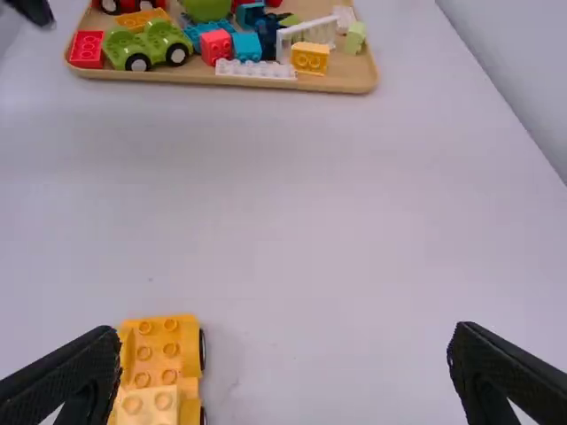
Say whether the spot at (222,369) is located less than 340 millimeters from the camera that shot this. Yep
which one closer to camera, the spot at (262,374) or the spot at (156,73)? The spot at (262,374)
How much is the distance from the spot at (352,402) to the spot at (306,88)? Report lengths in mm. 341 millimeters
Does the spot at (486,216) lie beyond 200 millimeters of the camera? Yep
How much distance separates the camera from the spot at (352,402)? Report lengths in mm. 237 millimeters
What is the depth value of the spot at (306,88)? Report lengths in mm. 424 millimeters
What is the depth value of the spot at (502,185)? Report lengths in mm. 377 millimeters
